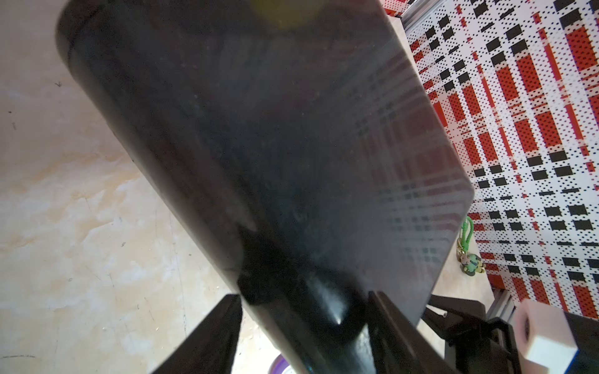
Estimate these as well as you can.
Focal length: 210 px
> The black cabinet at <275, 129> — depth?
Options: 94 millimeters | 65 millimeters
94 millimeters
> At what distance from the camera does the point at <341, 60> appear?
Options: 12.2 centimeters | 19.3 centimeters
12.2 centimeters
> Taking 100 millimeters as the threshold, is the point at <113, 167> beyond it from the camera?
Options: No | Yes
Yes
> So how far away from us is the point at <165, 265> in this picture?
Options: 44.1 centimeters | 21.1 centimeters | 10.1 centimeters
21.1 centimeters
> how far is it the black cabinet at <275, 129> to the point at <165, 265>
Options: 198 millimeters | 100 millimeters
198 millimeters
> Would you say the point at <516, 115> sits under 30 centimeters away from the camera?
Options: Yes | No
No
